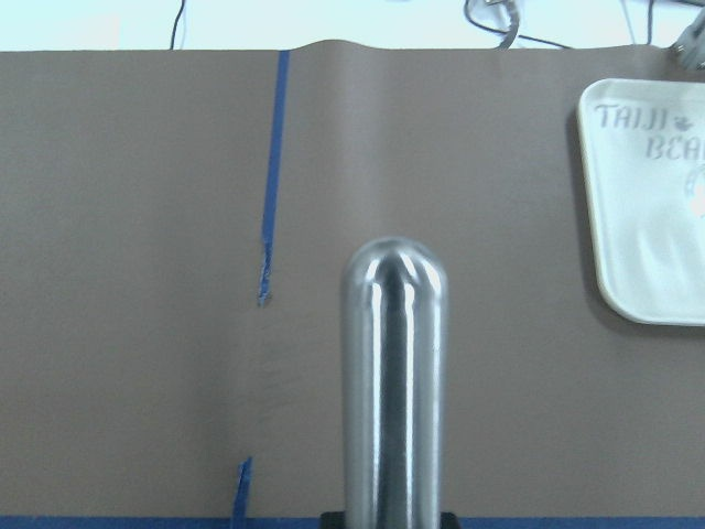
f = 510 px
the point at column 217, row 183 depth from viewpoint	427 mm
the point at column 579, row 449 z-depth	343 mm
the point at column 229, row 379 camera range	362 mm
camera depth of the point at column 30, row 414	353 mm
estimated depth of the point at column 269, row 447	344 mm
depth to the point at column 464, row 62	477 mm
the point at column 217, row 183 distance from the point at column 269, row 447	216 mm
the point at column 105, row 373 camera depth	365 mm
